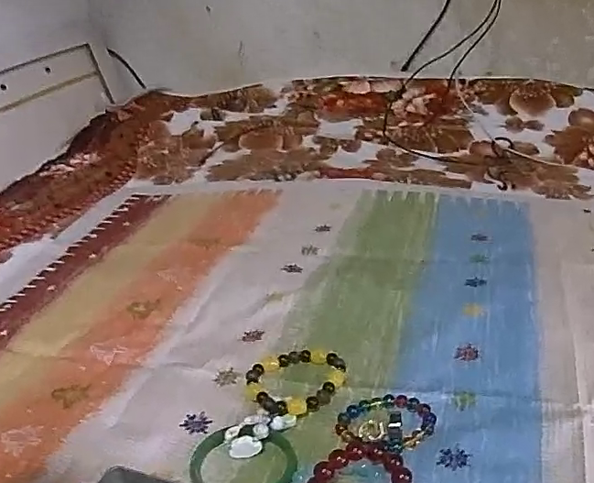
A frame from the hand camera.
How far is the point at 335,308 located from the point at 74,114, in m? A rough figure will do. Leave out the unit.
1.01
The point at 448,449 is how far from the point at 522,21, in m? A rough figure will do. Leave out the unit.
0.96
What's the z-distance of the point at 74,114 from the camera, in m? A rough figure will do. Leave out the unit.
1.26
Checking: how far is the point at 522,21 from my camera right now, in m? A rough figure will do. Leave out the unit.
1.02
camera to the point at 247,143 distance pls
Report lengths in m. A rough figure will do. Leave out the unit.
1.03
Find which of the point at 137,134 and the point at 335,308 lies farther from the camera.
point at 137,134
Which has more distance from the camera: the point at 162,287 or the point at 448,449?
point at 162,287
